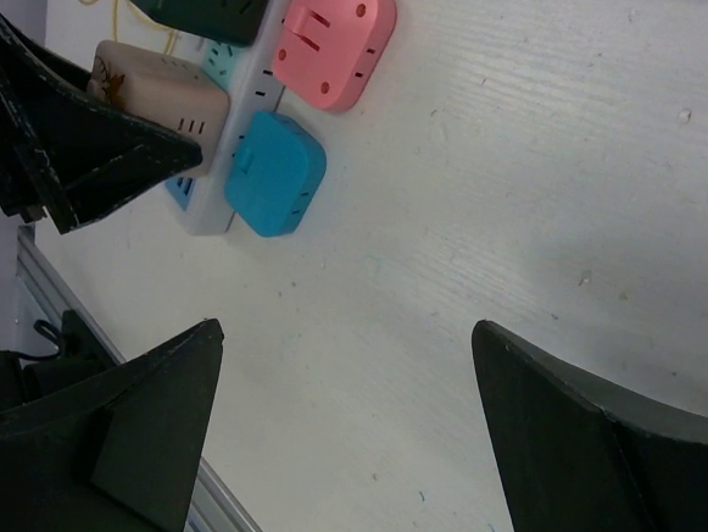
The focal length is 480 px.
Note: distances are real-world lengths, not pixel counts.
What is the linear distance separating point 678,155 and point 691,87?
0.89 inches

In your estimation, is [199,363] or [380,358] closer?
[199,363]

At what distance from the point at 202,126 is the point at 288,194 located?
0.212ft

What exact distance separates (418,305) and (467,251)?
38 mm

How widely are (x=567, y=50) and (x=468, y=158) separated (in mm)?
56

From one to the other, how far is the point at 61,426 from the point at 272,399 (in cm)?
26.3

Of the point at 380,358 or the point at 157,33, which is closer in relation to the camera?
the point at 380,358

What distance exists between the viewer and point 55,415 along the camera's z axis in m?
0.075

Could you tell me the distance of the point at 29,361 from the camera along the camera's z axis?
483mm

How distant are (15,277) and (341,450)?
62.8cm

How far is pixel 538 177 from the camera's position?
0.198 meters

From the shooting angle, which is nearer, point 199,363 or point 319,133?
point 199,363

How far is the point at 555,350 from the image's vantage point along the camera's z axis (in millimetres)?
198

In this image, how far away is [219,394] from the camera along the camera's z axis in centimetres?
36.5

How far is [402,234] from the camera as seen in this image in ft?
0.799

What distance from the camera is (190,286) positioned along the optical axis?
1.252 ft

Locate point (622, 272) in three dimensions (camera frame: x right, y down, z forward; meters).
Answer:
(0.101, 0.003, 0.179)

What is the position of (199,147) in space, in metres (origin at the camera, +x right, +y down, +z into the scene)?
(-0.089, -0.068, 0.274)

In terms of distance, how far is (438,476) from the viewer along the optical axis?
24.0 centimetres

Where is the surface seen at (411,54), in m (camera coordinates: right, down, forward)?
(0.028, -0.102, 0.233)

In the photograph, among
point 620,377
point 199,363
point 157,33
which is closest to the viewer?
point 199,363

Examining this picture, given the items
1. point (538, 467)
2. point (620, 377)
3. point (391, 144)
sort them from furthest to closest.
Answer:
1. point (391, 144)
2. point (620, 377)
3. point (538, 467)

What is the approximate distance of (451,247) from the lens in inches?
8.89
